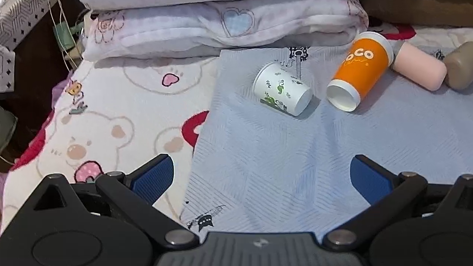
Question: Am I right that the orange cup is wider than 30 millimetres? Answer yes or no.
Answer: yes

Question: Between the orange cup at column 369, row 56 and the light blue cloth at column 269, row 170, what's the distance? Answer in a sentence.
Answer: The orange cup at column 369, row 56 and the light blue cloth at column 269, row 170 sit about 248 millimetres from each other.

Question: Depth of the orange cup from the viewer? Answer in a sentence.
Answer: The orange cup appears at a camera distance of 436 millimetres.

